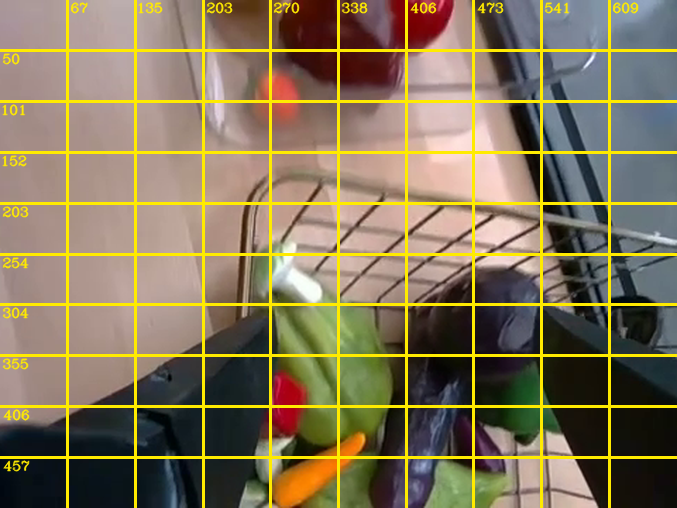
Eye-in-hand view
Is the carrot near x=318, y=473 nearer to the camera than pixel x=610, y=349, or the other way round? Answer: Pixel x=610, y=349.
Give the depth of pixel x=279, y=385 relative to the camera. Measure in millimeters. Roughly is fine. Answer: ~213 millimeters.
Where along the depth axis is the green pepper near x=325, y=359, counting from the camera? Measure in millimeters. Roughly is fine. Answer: ~231 millimeters.
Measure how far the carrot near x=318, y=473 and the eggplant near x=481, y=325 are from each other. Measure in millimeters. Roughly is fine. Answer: ~112 millimeters.
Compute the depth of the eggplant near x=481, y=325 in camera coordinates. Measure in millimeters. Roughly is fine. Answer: ~235 millimeters.
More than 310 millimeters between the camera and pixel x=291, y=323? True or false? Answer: False.
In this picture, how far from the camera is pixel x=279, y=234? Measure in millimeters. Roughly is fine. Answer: ~300 millimeters.
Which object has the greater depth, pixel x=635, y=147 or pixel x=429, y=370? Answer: Pixel x=635, y=147.
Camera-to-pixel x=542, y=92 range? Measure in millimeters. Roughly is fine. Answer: ~403 millimeters.
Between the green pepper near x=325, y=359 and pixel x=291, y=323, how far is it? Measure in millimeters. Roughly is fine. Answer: ~25 millimeters.
